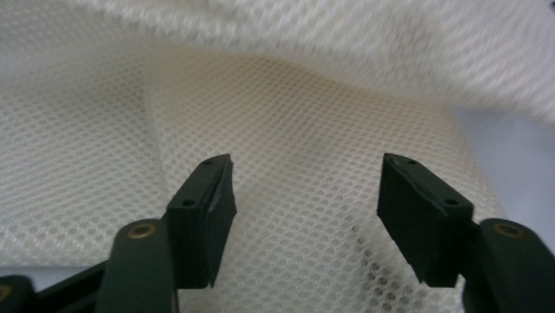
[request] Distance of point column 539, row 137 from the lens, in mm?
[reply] 210
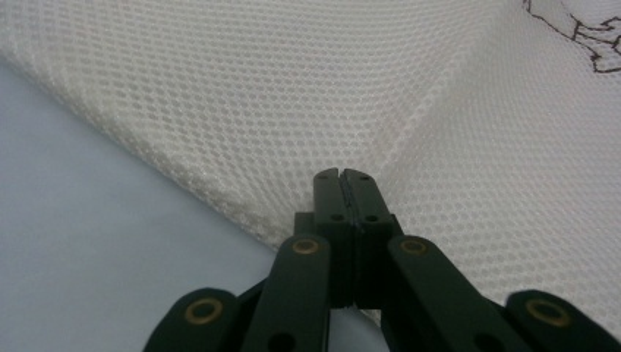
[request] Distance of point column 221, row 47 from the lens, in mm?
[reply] 147
